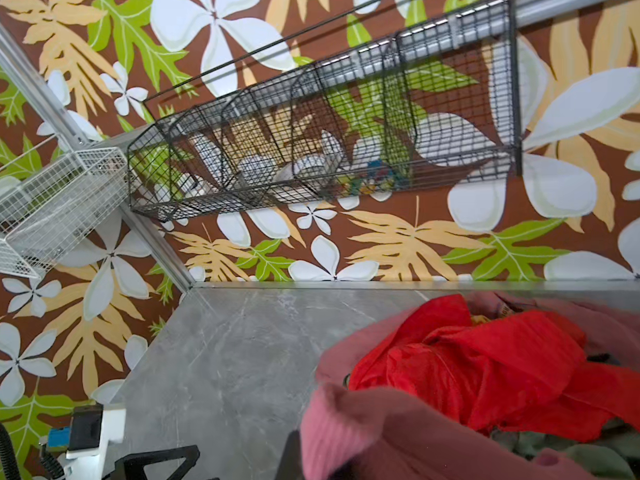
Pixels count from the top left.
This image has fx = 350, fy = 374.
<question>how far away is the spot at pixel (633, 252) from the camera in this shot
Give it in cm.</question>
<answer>About 51.0 cm</answer>
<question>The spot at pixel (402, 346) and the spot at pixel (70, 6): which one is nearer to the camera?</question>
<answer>The spot at pixel (402, 346)</answer>
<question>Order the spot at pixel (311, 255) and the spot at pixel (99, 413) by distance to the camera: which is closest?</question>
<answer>The spot at pixel (99, 413)</answer>
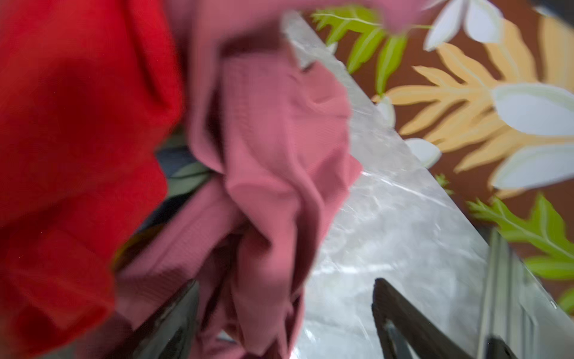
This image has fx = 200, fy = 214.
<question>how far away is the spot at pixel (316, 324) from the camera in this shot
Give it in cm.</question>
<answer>About 18.0 cm</answer>
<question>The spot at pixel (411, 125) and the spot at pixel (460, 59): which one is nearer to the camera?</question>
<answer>The spot at pixel (460, 59)</answer>
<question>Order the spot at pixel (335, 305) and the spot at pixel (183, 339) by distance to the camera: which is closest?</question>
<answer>The spot at pixel (183, 339)</answer>
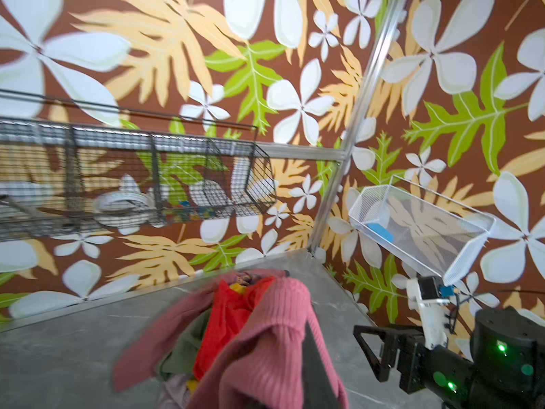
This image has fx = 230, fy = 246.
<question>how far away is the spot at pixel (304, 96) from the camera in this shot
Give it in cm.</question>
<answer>About 61.7 cm</answer>
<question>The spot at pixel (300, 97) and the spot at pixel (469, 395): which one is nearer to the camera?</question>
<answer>The spot at pixel (469, 395)</answer>
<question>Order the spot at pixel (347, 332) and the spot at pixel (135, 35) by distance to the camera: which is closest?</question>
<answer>The spot at pixel (135, 35)</answer>
